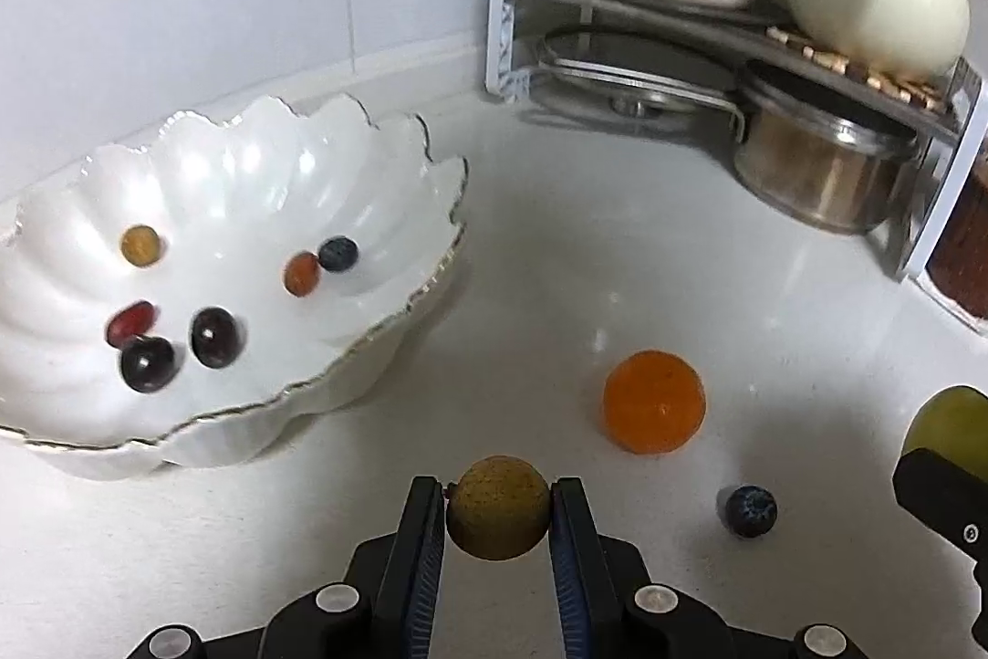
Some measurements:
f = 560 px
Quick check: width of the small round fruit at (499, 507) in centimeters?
Somewhere near 2.1 centimetres.
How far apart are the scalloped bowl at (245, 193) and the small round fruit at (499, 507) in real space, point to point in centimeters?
Somewhere around 30.8 centimetres.
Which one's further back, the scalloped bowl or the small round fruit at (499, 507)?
The scalloped bowl, I'd say.
